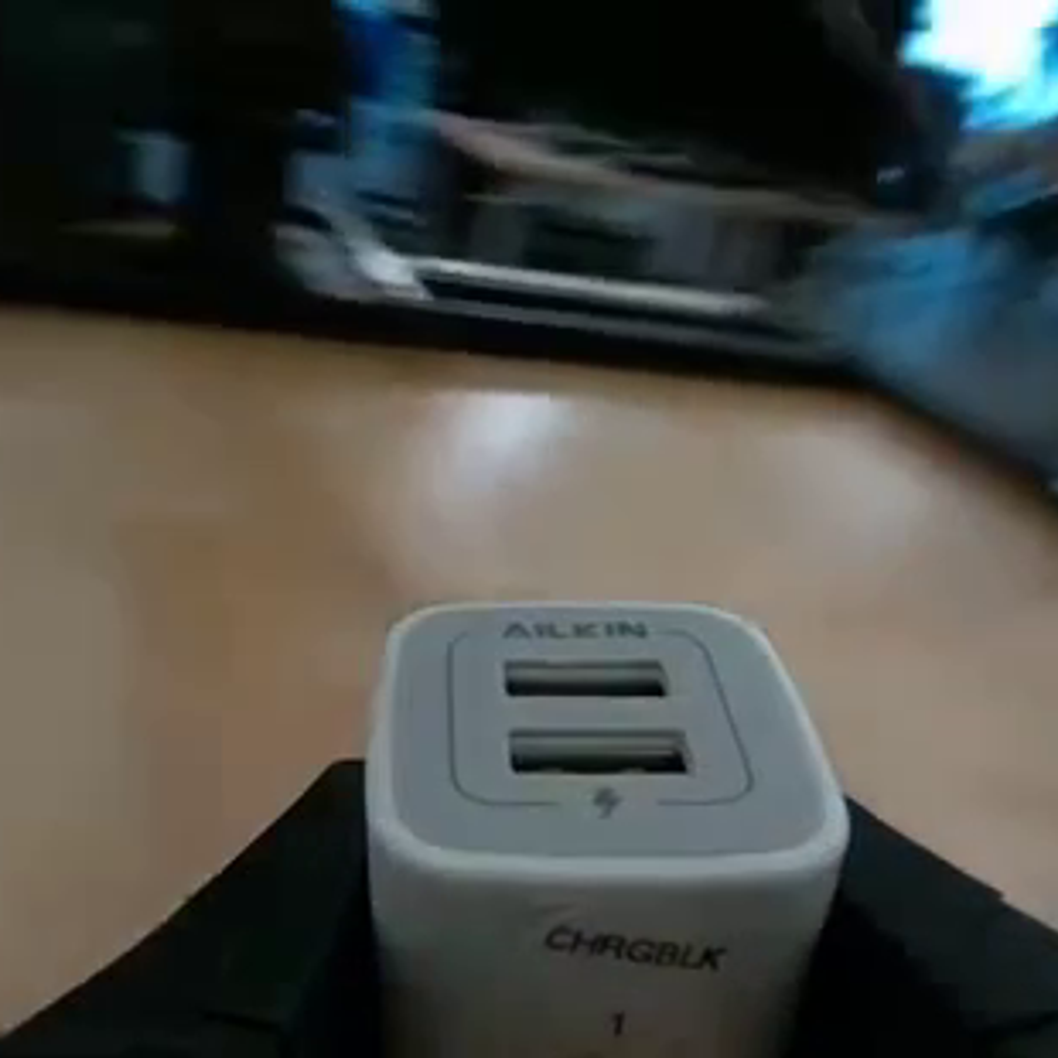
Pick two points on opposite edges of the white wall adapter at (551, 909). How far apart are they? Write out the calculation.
Actual span: about 3.0 cm
Edges: (373, 909), (824, 909)
Apparent span = 824 - 373 = 451 px
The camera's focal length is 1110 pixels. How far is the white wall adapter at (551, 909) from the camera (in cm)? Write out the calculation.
Distance = focal length * actual span / apparent span = 1110 * 3.0 / 451 = 7.4 cm
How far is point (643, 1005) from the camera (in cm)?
7.6
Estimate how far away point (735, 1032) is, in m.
0.078
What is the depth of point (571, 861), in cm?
7.2
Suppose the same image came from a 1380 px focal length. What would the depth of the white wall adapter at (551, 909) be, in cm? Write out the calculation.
Distance = focal length * actual span / apparent span = 1380 * 3.0 / 451 = 9.2 cm
